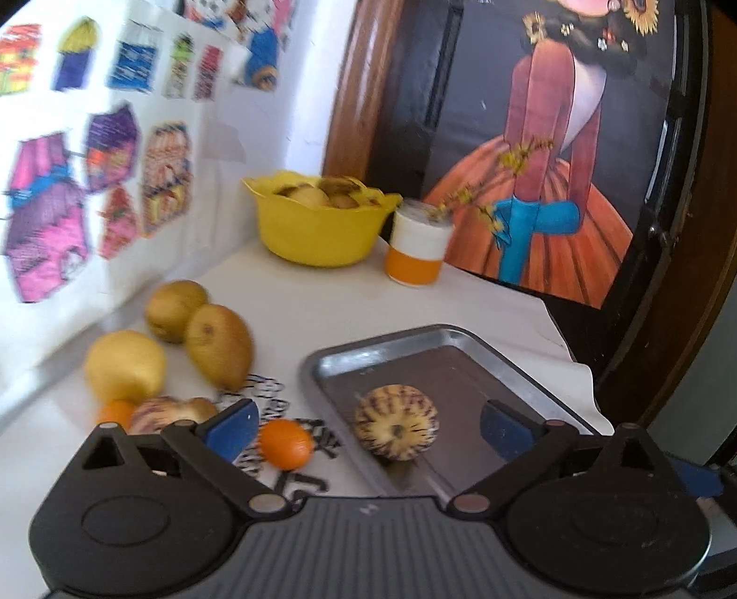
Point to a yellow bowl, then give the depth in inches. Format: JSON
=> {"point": [320, 227], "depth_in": 16}
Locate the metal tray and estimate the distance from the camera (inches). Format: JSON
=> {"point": [414, 338], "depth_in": 13}
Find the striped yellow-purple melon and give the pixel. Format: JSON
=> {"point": [396, 423]}
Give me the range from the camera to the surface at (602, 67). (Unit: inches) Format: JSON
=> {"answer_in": 22}
